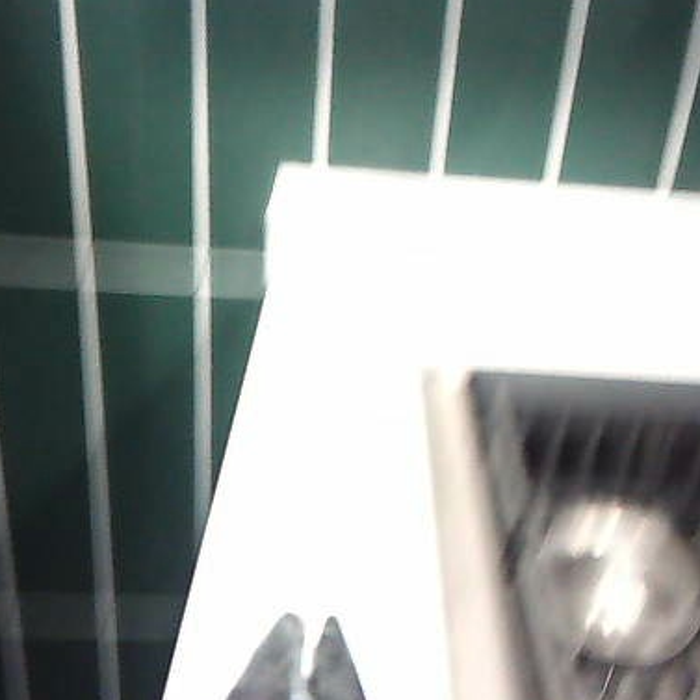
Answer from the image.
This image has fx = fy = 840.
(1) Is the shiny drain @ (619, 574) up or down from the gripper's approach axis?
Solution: down
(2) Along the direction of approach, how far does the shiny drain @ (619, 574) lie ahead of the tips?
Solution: 0.228 m
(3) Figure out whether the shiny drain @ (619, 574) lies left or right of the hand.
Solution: right
